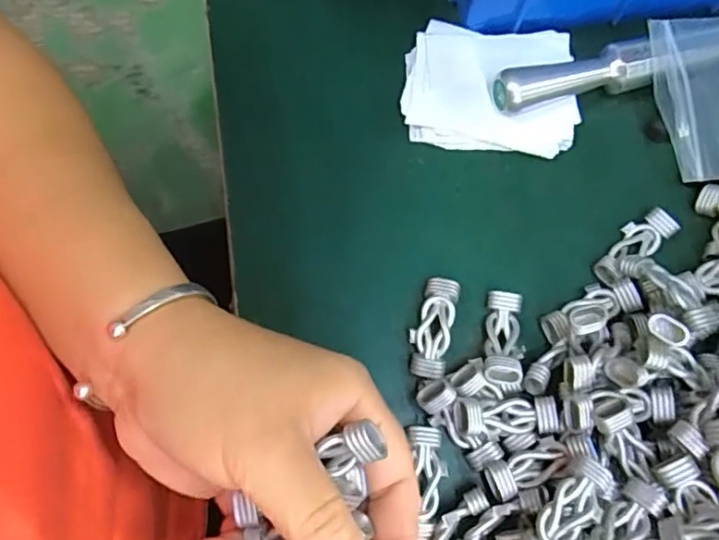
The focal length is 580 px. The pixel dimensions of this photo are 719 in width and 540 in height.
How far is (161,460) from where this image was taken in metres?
0.20

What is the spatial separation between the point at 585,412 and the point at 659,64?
17.3cm

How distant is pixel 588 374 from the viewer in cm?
24.3

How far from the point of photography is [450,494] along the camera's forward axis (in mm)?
255

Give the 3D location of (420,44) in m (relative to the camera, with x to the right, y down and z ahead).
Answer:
(0.031, -0.117, 0.301)

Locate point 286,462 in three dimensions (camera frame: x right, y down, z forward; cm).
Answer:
(-2.2, 5.7, 17.3)

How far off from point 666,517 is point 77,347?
0.23 m

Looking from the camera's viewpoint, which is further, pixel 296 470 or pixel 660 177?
pixel 660 177

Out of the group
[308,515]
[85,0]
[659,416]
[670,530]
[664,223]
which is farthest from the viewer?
[85,0]

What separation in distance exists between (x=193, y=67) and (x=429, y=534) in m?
1.10

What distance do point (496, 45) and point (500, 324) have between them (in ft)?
0.47

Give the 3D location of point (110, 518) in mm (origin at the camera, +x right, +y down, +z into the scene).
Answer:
(-106, 105, 246)

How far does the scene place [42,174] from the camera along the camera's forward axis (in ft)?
0.71

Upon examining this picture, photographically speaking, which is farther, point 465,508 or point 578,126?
point 578,126

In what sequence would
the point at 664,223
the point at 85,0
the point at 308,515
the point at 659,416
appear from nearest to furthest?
the point at 308,515
the point at 659,416
the point at 664,223
the point at 85,0

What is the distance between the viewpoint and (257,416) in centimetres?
17.6

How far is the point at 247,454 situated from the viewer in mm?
170

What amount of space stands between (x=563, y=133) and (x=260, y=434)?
0.21 metres

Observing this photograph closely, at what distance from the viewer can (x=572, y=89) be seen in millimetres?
283

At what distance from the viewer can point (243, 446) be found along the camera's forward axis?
170 millimetres

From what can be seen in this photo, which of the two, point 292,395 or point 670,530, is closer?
point 292,395

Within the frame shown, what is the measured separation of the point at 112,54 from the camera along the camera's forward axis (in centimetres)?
120.5
